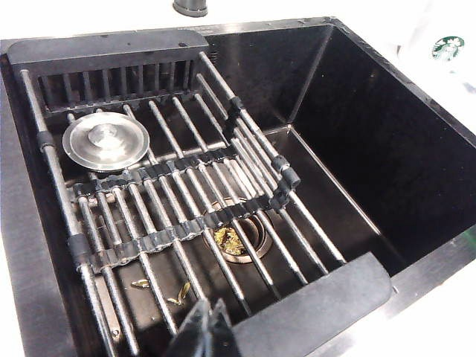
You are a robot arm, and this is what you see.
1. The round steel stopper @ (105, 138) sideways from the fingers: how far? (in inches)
5.5 in left, roughly.
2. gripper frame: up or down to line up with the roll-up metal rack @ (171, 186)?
Move down.
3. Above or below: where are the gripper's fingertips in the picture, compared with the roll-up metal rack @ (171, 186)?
The gripper's fingertips appear below the roll-up metal rack @ (171, 186) in the picture.
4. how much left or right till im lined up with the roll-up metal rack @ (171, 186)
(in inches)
Approximately 2.9 in left.
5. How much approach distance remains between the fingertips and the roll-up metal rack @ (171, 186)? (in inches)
About 10.0 in.
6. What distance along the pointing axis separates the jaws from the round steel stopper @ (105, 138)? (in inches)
10.5 in ahead.
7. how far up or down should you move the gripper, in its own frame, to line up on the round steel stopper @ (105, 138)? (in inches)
Move 2.2 in down.
